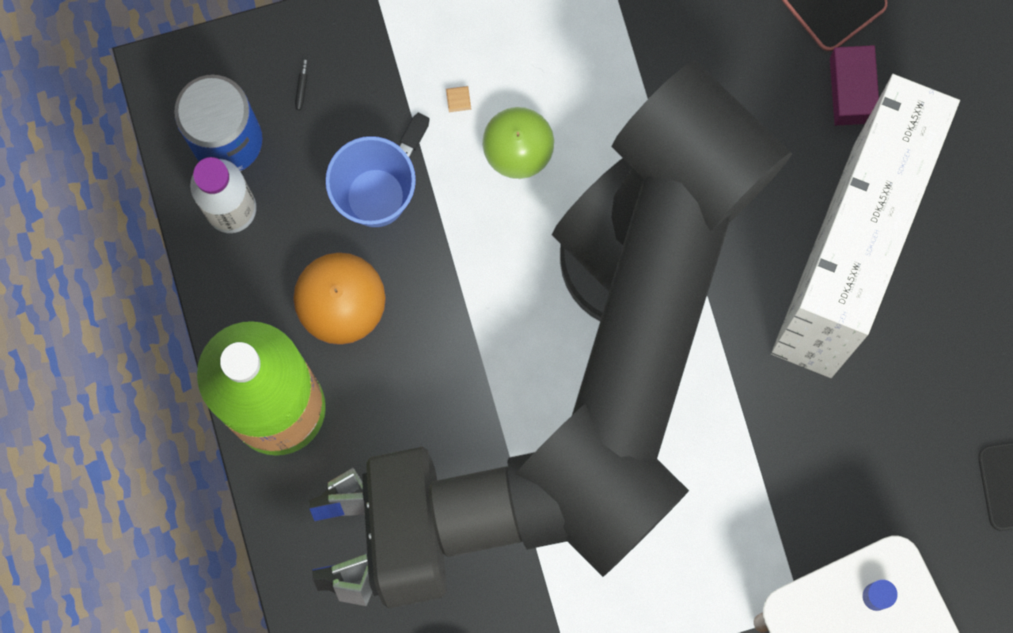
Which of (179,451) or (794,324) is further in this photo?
(179,451)

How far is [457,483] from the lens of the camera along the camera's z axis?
2196 millimetres

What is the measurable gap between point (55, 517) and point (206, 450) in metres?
0.190

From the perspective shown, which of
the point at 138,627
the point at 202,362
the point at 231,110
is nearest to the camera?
the point at 202,362

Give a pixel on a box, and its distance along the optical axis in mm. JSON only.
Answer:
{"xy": [865, 227], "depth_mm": 2152}

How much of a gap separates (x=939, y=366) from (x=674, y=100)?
0.426 meters

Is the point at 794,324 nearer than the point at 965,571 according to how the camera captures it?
Yes

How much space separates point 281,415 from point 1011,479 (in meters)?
0.680

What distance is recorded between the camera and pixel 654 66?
2455mm

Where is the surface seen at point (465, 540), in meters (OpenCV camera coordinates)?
(-0.034, 0.186, 2.188)

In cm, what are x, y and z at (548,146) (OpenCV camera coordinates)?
(3.9, -15.4, 239.7)

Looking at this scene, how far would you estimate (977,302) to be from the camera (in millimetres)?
2417

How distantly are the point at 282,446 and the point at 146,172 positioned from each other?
30.2cm

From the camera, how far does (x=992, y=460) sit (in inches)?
93.96

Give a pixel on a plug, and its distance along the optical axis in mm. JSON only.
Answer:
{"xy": [414, 133], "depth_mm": 2437}

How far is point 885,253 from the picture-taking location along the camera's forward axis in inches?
84.57

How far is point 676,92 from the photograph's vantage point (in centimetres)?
215.5

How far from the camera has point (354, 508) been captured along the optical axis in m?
2.244

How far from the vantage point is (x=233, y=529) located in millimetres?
3030
